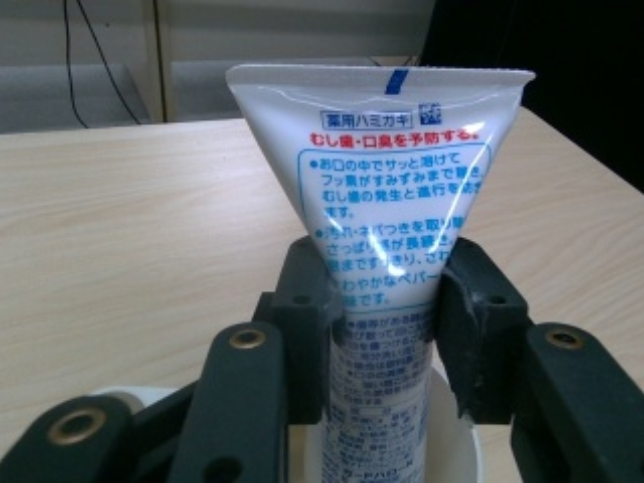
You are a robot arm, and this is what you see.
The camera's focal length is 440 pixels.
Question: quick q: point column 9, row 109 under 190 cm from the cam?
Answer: yes

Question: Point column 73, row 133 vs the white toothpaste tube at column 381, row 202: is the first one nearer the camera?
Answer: no

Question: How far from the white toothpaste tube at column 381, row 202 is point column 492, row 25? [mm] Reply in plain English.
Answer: The distance of point column 492, row 25 from the white toothpaste tube at column 381, row 202 is about 1336 mm.

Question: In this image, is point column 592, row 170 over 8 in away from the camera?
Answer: yes

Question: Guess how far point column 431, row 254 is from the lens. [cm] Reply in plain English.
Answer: Looking through the camera, point column 431, row 254 is about 8.4 cm away.

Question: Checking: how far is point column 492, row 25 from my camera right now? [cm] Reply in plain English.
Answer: Point column 492, row 25 lies at roughly 118.6 cm from the camera.

